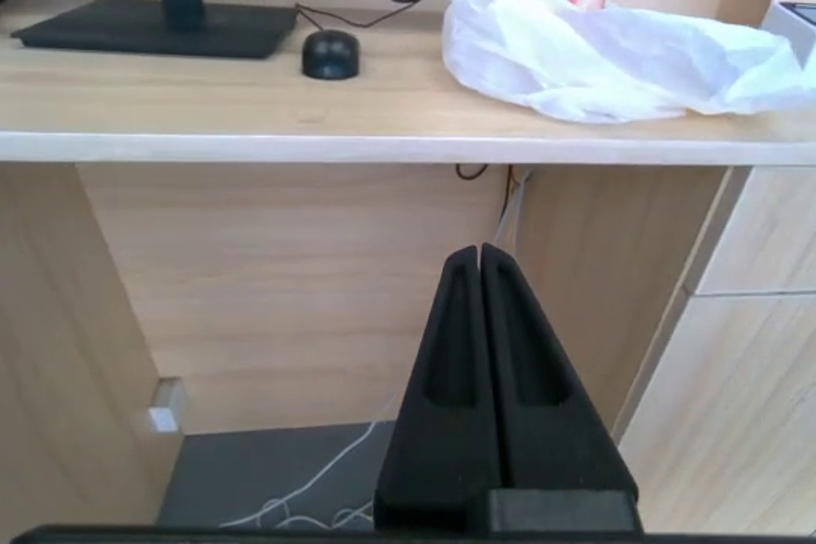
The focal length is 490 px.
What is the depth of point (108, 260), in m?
0.852
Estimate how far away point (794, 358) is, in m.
0.524
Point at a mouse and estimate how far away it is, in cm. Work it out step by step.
Location: (331, 46)
Endpoints: (302, 55), (358, 55)
Size in pixels = 358 − 302 = 56 px
Real size ≈ 4.8 cm
Depth = focal length × real size ÷ size in pixels = 490 × 4.8 ÷ 56 = 42.0 cm
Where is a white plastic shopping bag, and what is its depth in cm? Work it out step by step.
Location: (614, 65)
Endpoints: (443, 47), (805, 85)
Size in pixels = √((805 − 443)² + (85 − 47)²) = 364 px
Real size ≈ 27.4 cm
Depth = focal length × real size ÷ size in pixels = 490 × 27.4 ÷ 364 = 36.9 cm
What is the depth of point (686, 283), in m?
0.455
